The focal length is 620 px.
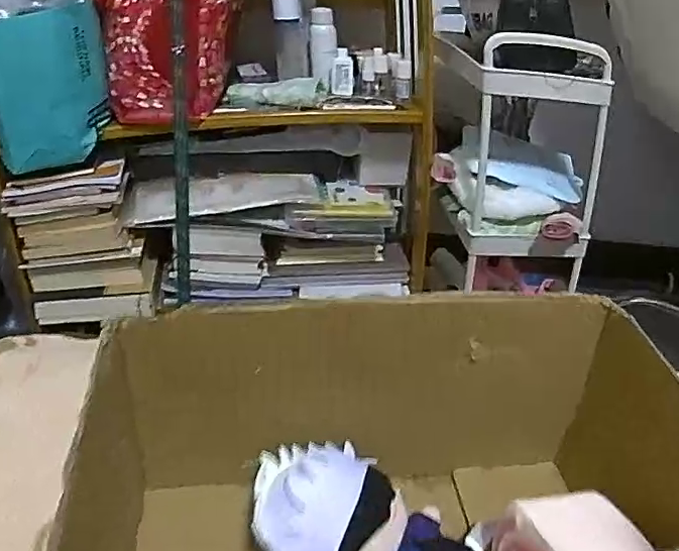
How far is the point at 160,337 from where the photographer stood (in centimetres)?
25.8

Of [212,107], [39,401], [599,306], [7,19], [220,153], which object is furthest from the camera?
[220,153]

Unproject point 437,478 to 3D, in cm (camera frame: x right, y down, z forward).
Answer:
(5.7, 10.6, 32.4)

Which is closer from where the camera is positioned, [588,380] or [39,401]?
[588,380]

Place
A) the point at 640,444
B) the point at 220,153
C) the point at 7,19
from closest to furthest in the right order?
the point at 640,444
the point at 7,19
the point at 220,153

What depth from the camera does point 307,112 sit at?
3.006ft

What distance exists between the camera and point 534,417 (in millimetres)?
319

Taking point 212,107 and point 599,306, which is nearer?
point 599,306

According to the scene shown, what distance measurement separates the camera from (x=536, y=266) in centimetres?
127.5

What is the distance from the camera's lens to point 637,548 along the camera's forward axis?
22.4cm

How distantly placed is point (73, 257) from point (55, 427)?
659 mm

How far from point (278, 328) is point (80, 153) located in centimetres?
70.5

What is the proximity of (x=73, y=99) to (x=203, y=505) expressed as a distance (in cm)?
69.8

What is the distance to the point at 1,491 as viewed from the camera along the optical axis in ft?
0.952

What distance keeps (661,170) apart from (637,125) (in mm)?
130

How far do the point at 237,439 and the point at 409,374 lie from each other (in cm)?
8.8

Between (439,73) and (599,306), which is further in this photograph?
(439,73)

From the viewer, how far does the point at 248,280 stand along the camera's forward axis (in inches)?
40.82

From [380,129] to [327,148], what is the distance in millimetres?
94

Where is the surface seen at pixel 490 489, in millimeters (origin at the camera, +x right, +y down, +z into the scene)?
(87, 111, 319)

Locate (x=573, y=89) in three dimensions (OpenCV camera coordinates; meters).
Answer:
(0.323, -0.250, 0.767)

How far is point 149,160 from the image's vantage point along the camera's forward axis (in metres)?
0.961

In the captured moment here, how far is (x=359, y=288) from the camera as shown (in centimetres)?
107.5
